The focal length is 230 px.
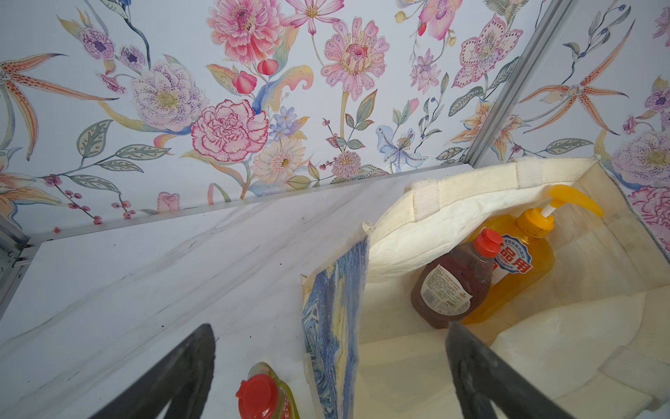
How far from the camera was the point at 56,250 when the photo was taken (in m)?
0.445

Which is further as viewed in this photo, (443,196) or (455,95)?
(455,95)

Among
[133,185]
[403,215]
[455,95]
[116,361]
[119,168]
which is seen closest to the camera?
[403,215]

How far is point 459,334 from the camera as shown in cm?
8.7

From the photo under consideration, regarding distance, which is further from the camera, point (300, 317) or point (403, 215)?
point (300, 317)

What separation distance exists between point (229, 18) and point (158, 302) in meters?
0.453

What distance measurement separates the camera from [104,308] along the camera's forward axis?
1.269 ft

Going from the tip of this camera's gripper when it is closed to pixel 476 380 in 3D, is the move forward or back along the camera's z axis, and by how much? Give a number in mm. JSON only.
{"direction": "back", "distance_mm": 17}

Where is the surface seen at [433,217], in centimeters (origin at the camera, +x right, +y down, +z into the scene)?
(11.2, 1.3, 25.7)

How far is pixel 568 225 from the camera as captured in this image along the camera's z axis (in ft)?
1.018

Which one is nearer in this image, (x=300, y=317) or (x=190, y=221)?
(x=300, y=317)

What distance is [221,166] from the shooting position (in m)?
0.527

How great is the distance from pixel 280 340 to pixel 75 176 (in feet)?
1.549

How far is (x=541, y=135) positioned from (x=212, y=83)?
31.73 inches

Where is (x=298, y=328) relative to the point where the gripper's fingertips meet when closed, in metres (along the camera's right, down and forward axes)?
(-0.057, 0.145, 0.303)

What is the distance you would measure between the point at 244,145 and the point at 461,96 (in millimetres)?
588

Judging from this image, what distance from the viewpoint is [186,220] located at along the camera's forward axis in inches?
20.41

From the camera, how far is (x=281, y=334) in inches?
15.31

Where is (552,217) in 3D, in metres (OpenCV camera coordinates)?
(0.282, 0.016, 0.300)

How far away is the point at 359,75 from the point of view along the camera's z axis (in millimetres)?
510

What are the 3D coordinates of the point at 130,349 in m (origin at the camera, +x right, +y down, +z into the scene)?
(-0.303, 0.205, 0.354)

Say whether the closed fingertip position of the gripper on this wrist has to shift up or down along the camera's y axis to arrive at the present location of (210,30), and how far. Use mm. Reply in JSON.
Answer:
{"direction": "up", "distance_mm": 308}

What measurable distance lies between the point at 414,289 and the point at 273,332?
25.4 cm

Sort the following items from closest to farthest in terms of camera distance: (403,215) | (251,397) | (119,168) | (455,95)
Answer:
(251,397), (403,215), (119,168), (455,95)

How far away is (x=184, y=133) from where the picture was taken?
1.503 ft

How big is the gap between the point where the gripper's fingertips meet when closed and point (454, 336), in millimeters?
48

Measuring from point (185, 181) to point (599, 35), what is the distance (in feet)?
3.111
